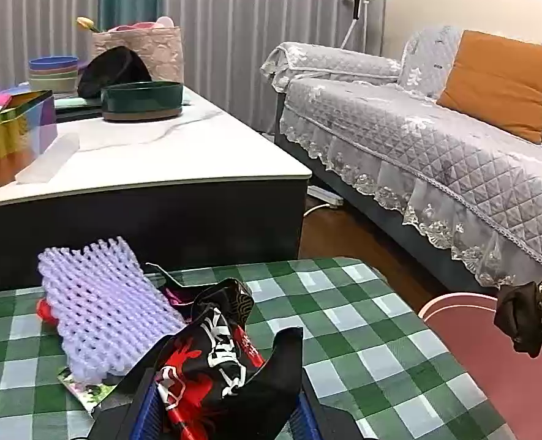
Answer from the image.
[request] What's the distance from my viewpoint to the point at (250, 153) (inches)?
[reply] Somewhere near 16.7 in.
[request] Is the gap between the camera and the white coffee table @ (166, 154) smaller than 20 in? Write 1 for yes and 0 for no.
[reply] 1
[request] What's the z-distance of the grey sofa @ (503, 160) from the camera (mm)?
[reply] Maybe 676 mm.
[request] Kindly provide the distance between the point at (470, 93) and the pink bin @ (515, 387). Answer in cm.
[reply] Looks like 121.9 cm.
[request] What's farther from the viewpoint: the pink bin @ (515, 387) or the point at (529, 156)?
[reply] The point at (529, 156) is deeper.
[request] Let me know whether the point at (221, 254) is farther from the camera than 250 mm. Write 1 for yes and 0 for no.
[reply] 1
